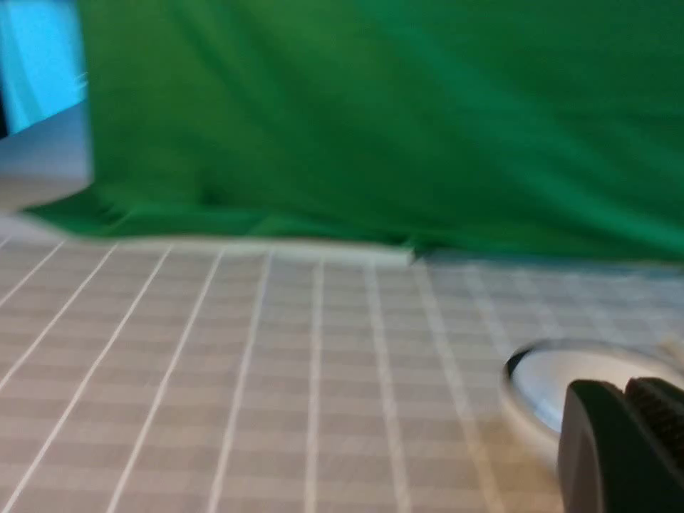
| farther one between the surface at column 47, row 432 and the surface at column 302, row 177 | surface at column 302, row 177 |
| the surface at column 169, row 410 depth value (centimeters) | 39.9 |
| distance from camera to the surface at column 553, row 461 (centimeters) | 32.2 |
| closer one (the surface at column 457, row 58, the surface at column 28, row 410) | surface at column 28, row 410 |
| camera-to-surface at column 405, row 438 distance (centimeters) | 38.6 |
